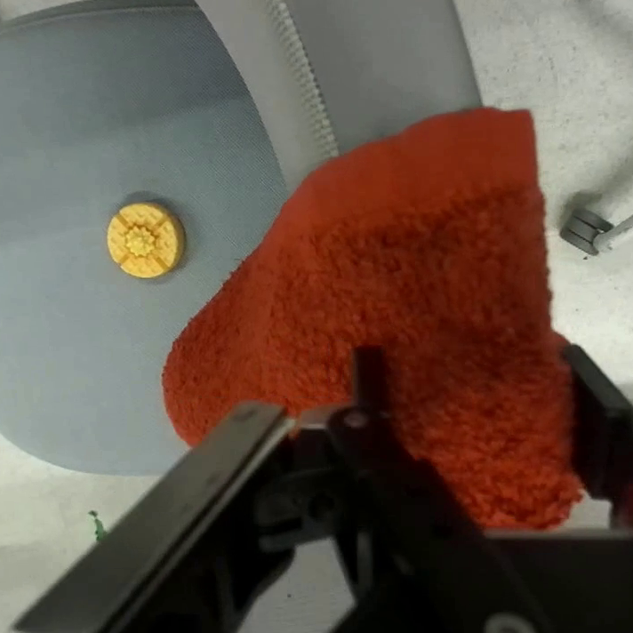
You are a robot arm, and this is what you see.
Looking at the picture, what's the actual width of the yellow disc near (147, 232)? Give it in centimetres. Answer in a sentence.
Width-wise, the yellow disc near (147, 232) comes in at 7.5 cm.
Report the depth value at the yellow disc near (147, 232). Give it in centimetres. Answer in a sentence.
The range from the camera to the yellow disc near (147, 232) is 61.3 cm.
